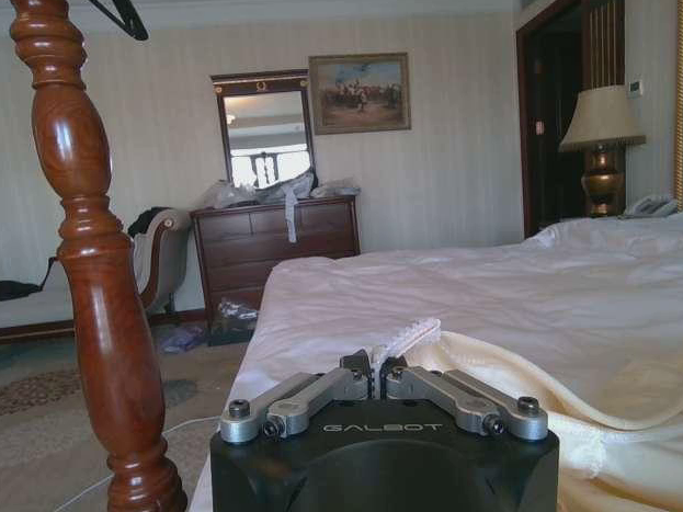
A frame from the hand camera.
**Question:** Could you estimate how far the spot at pixel (494, 181) is from the camera (feet)?
**Answer:** 12

**Question:** please estimate depth for the spot at pixel (41, 269)
Use feet.
**Answer:** 11

**Question:** Roughly how much farther back than the spot at pixel (149, 269) is the spot at pixel (447, 132) (feet)?
**Answer:** 3

**Question:** Give me the range from the camera to the spot at pixel (633, 82). Use feet.
**Answer:** 8

**Question:** Need depth of the spot at pixel (287, 65) from the camera. Use feet.
**Answer:** 11

